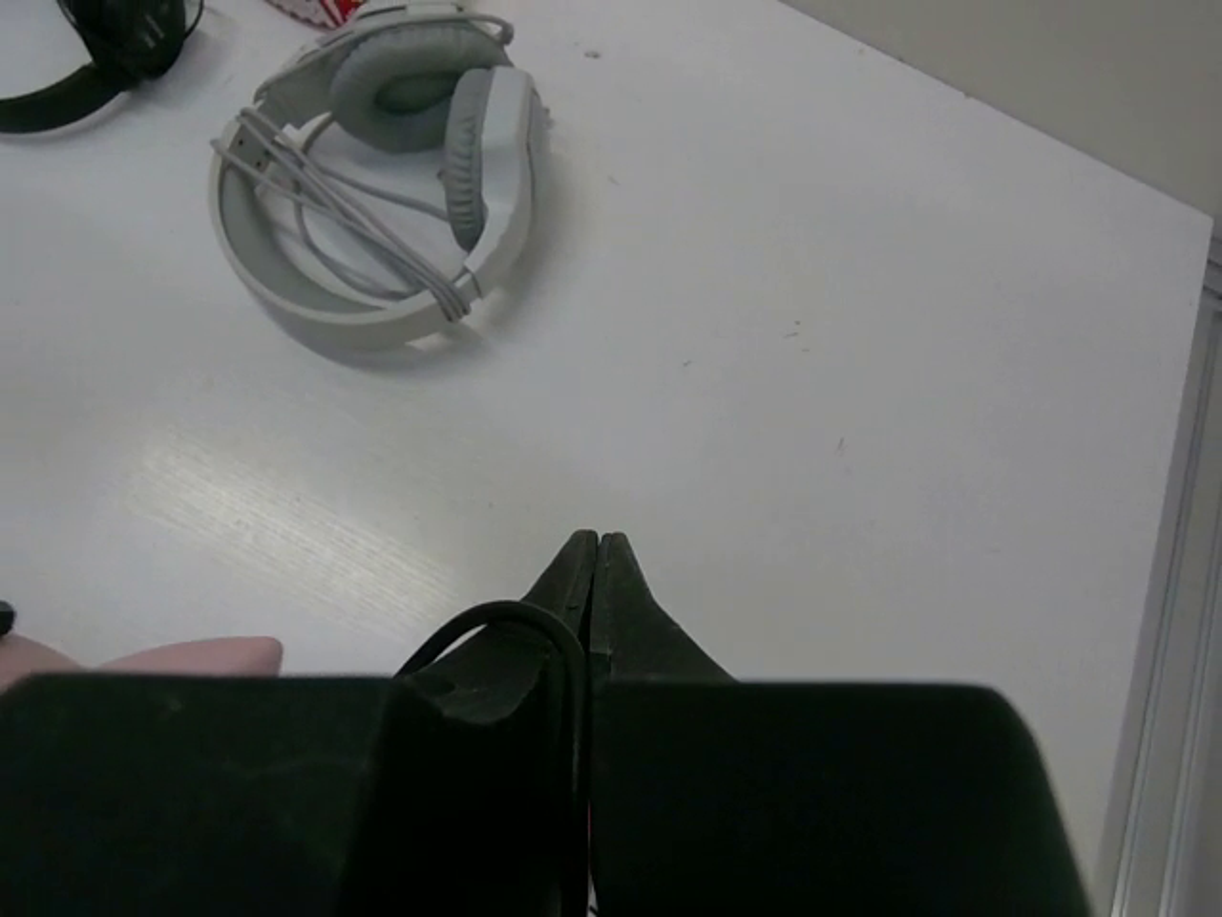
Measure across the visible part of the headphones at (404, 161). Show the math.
Real size ≈ 20.4 cm
Endpoints: (260, 299), (509, 62)
Apparent size = √((509 - 260)² + (299 - 62)²) = 344 px
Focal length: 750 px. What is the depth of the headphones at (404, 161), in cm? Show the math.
Depth = focal length × real size / apparent size = 750 × 20.4 / 344 = 44.5 cm
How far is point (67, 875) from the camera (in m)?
0.029
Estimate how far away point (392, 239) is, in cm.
43.0
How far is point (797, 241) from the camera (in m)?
0.551
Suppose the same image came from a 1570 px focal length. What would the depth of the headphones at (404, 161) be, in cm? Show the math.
Depth = focal length × real size / apparent size = 1570 × 20.4 / 344 = 93.1 cm
